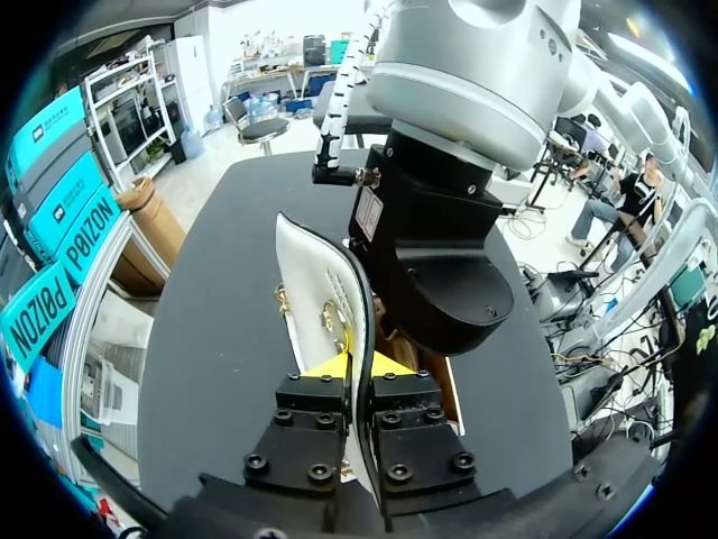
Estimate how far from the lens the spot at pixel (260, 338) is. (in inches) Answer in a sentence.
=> Seen from the camera, the spot at pixel (260, 338) lies at a depth of 12.1 in.
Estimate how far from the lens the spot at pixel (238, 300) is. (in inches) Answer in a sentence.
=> Seen from the camera, the spot at pixel (238, 300) lies at a depth of 13.5 in.
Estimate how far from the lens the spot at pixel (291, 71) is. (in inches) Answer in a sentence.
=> Seen from the camera, the spot at pixel (291, 71) lies at a depth of 125.1 in.
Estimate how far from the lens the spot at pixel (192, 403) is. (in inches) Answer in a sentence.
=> Seen from the camera, the spot at pixel (192, 403) lies at a depth of 9.3 in.
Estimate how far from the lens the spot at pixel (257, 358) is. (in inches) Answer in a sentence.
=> Seen from the camera, the spot at pixel (257, 358) lies at a depth of 11.4 in.
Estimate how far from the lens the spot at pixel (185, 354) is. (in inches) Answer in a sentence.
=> Seen from the camera, the spot at pixel (185, 354) lies at a depth of 11.0 in.
